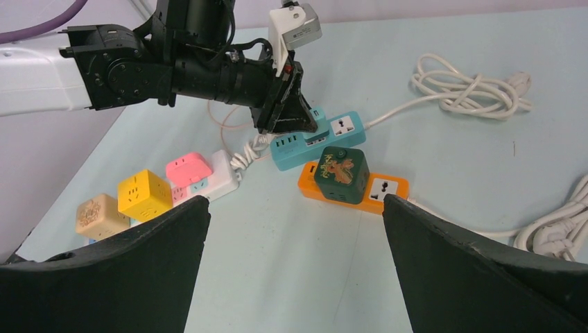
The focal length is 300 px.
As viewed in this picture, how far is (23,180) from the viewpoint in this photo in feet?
2.211

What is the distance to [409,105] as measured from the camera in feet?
1.598

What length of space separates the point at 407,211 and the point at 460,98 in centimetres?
40.9

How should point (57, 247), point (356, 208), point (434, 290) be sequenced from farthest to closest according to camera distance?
point (57, 247) > point (356, 208) > point (434, 290)

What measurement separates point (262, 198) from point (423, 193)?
0.251 metres

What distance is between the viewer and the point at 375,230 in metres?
0.417

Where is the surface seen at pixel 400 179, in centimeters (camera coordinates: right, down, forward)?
(14.4, 1.6, 41.3)

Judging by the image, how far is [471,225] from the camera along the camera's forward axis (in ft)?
1.254

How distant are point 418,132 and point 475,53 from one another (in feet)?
0.645

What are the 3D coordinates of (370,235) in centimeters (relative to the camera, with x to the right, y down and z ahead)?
(10.4, 9.4, 41.6)

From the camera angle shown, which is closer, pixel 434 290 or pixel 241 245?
pixel 434 290

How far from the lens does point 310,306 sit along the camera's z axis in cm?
39.1

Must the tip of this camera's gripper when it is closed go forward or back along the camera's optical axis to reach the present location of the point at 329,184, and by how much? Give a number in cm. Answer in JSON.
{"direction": "forward", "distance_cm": 22.8}

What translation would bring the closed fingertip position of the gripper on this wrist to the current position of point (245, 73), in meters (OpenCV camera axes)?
(-0.059, -0.125, 0.194)

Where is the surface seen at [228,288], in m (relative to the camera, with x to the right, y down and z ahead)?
(-0.100, 0.178, 0.438)

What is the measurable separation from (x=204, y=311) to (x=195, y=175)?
0.213 meters

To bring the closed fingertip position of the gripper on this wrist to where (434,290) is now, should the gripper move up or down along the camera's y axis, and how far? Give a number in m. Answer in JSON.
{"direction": "down", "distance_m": 0.022}

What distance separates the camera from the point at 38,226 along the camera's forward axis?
642 mm

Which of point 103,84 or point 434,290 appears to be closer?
point 434,290

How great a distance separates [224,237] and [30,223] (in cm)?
55.2

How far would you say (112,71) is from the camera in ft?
0.886

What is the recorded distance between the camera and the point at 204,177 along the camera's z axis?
51.8 cm

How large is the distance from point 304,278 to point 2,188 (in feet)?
2.296

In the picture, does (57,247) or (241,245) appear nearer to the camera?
(241,245)

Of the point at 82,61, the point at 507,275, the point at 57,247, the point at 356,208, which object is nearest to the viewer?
the point at 507,275

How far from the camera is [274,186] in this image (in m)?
0.508

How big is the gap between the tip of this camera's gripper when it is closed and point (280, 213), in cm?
33.3
